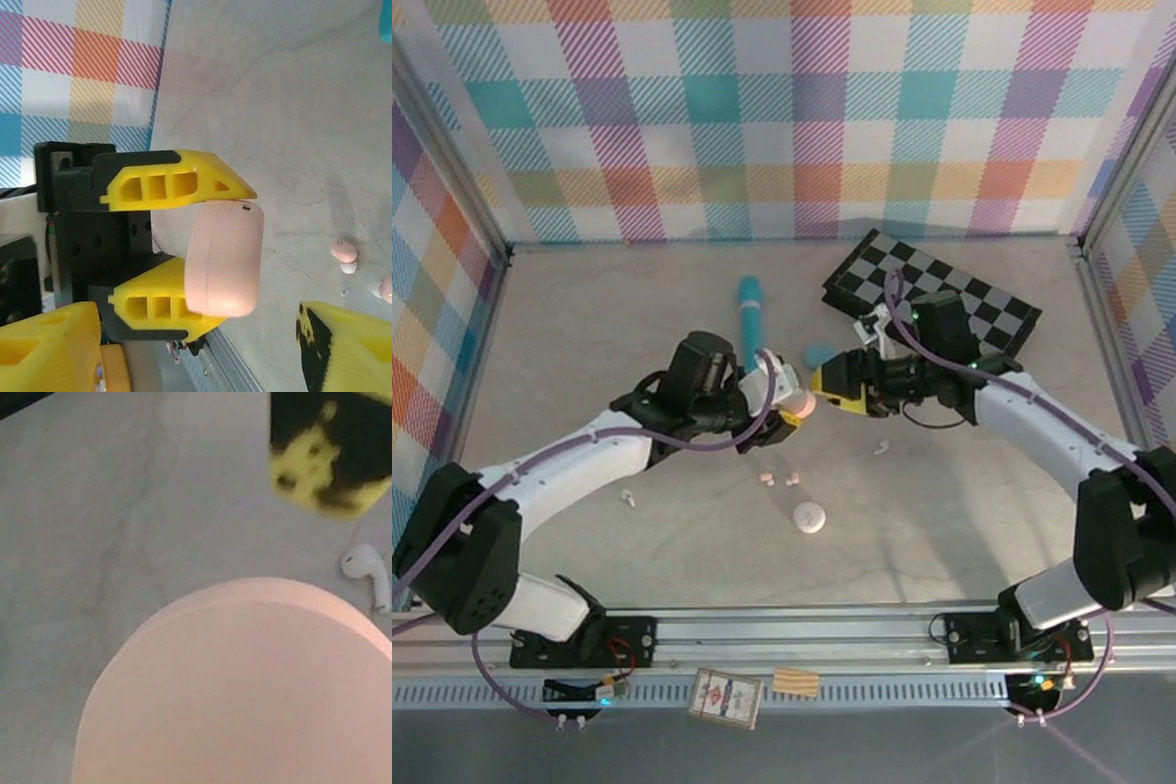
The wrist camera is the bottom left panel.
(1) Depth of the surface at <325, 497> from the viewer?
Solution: Approximately 95 mm.
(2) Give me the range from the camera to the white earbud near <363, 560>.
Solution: The depth is 276 mm.
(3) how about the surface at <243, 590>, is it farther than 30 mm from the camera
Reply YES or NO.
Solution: YES
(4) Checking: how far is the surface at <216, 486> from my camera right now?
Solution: 316 mm.
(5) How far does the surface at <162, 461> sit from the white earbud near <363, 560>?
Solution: Roughly 117 mm in a straight line.
